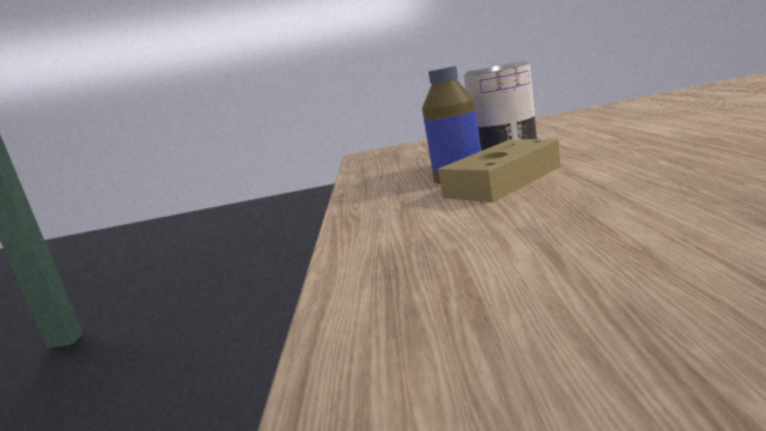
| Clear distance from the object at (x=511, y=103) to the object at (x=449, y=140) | 1.4 centimetres |
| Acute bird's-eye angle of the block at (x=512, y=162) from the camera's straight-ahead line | 51° |
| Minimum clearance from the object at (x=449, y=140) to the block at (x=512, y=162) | 0.8 centimetres |
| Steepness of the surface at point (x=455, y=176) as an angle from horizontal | 89° |
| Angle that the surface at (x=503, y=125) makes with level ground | 90° |
